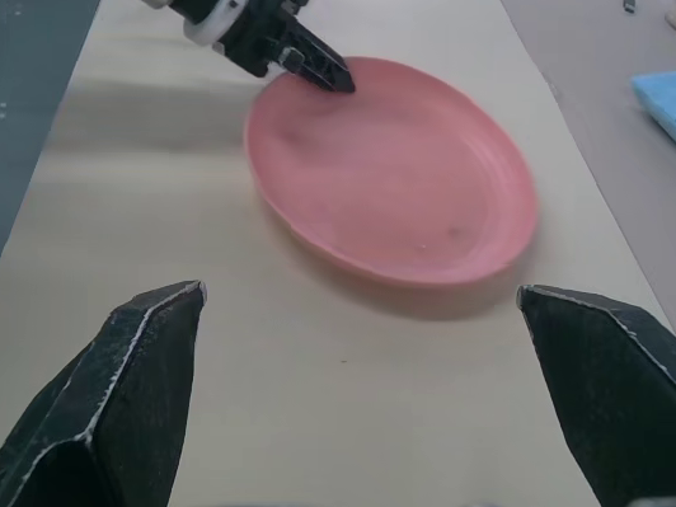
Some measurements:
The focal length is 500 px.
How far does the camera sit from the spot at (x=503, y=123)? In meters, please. ~0.415 m
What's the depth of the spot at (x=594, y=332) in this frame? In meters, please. ~0.079 m
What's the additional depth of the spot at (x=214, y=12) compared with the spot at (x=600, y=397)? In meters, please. ~0.210 m
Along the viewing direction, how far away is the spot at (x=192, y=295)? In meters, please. ~0.095 m
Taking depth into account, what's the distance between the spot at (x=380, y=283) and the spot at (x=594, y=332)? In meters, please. ~0.205 m
